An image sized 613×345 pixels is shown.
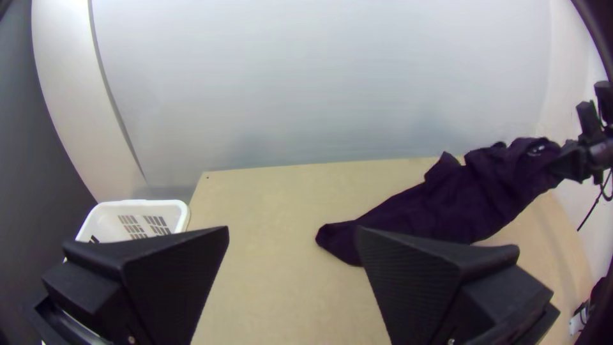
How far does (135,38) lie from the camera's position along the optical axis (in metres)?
0.439

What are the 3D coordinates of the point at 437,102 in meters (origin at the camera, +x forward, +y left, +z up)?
(0.564, -0.470, 0.238)

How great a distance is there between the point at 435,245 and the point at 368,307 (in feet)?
0.968

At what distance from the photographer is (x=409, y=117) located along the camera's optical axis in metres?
0.608

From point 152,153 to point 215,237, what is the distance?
0.791m

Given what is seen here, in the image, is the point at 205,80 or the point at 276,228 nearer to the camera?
the point at 276,228

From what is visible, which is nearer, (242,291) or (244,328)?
(244,328)

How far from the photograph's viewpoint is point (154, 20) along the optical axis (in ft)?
1.361

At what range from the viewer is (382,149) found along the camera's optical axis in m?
0.684

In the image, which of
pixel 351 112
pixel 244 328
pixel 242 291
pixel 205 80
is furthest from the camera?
pixel 351 112

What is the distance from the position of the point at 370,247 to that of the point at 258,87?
0.565m

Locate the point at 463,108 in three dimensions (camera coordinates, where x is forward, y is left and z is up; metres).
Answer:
(0.562, -0.598, 0.237)

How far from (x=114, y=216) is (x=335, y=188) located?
650mm

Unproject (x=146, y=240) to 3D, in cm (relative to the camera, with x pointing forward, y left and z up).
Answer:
(6.2, 5.0, -2.2)

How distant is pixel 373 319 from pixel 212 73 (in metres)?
0.667

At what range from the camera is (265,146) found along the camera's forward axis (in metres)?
0.686

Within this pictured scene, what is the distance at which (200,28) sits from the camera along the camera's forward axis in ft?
1.484

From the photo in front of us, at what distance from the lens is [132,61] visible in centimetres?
48.6

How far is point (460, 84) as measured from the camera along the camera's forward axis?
1.685 ft

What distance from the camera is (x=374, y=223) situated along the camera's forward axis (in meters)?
0.368

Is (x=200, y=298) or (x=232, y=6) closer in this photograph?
(x=200, y=298)

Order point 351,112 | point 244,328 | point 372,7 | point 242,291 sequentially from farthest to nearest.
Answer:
point 351,112 > point 372,7 > point 242,291 > point 244,328

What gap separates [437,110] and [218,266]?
29.70 inches
